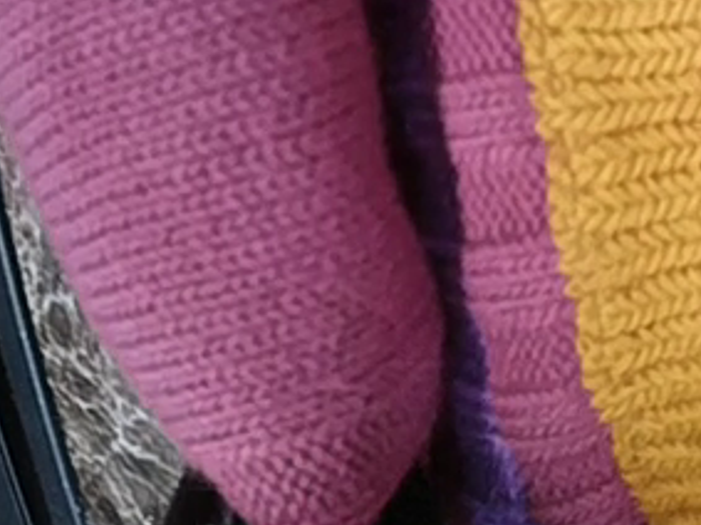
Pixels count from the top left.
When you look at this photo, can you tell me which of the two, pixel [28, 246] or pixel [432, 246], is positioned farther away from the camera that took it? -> Pixel [28, 246]
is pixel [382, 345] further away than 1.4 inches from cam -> Yes
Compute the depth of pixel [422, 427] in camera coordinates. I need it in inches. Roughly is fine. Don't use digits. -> Three inches
